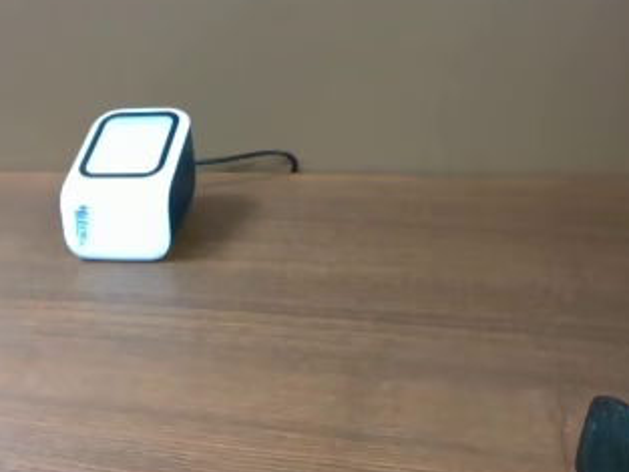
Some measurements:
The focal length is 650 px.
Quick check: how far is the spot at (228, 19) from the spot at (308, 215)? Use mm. ~194 mm
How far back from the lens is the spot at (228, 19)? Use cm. ~57.7 cm
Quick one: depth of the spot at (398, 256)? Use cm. ~50.2 cm
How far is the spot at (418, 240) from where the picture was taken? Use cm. ~52.2 cm
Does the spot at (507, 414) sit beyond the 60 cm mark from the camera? No
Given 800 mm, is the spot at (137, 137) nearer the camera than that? Yes
